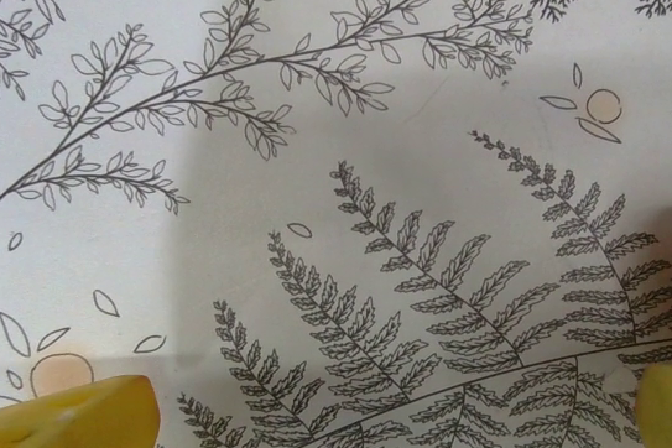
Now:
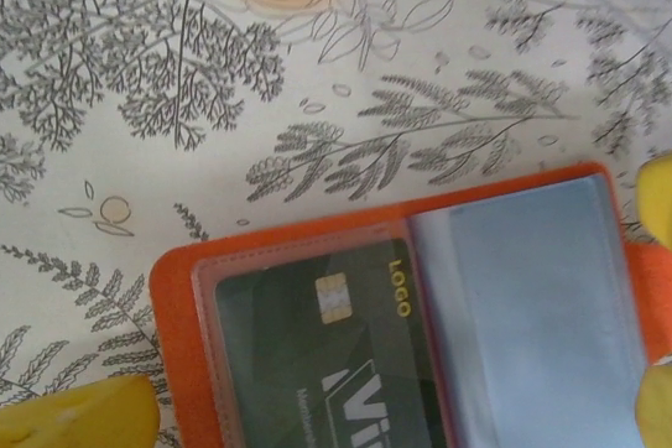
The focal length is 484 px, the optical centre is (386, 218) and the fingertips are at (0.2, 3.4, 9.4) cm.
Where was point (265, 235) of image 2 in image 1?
out of view
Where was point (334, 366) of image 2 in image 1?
out of view
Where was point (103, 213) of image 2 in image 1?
[589, 108]
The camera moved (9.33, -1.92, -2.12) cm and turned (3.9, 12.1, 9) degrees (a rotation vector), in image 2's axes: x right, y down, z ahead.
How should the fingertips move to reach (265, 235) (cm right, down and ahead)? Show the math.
Match in image 1: out of view, so can't triangulate
Depth by eye ≈ 12.5 cm
Right of the camera = (x - centre x) * depth / focal length = (265 - 386) * 12.5 / 484 = -3.1 cm
Down from the camera = (y - centre y) * depth / focal length = (235 - 218) * 12.5 / 484 = 0.4 cm
Offset = (right, down, depth) - fingertips = (-3.1, 0.4, 12.5) - (0.2, 3.4, 9.4) = (-3.3, -3.0, 3.1) cm
Would the fingertips close on that exact spot? no
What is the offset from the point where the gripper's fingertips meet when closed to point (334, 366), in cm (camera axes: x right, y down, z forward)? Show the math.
Match in image 1: out of view, so can't triangulate
Depth by eye ≈ 11.6 cm
Right of the camera = (x - centre x) * depth / focal length = (334 - 386) * 11.6 / 484 = -1.2 cm
Down from the camera = (y - centre y) * depth / focal length = (366 - 218) * 11.6 / 484 = 3.5 cm
Offset = (right, down, depth) - fingertips = (-1.2, 3.5, 11.6) - (0.2, 3.4, 9.4) = (-1.4, 0.1, 2.2) cm
Would the fingertips close on that exact spot? no
